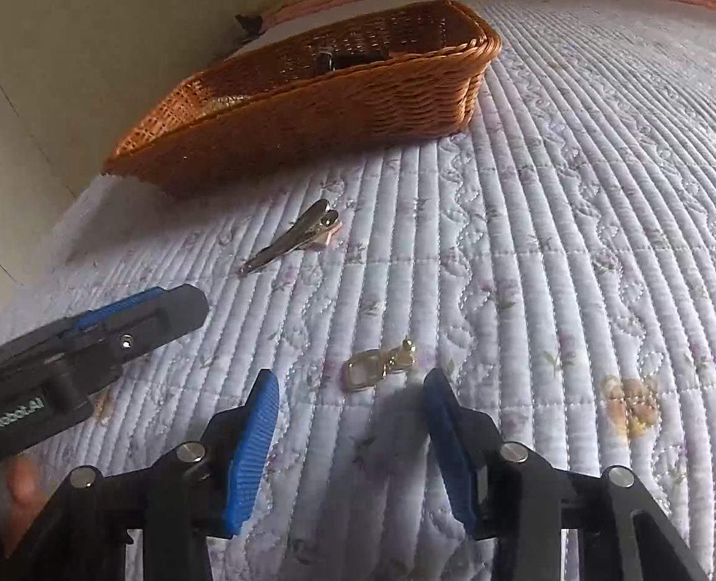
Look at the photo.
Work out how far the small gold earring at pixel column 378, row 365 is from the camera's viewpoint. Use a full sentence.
The small gold earring at pixel column 378, row 365 sits 13.3 cm from the camera.
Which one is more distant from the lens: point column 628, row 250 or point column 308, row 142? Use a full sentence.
Of the two, point column 628, row 250 and point column 308, row 142, the farther is point column 308, row 142.
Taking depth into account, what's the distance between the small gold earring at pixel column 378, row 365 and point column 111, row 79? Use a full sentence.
A straight line from the small gold earring at pixel column 378, row 365 to point column 111, row 79 would be 150.6 cm long.
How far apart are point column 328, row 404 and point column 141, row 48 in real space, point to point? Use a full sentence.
The vector from point column 328, row 404 to point column 141, row 48 has a length of 166.1 cm.
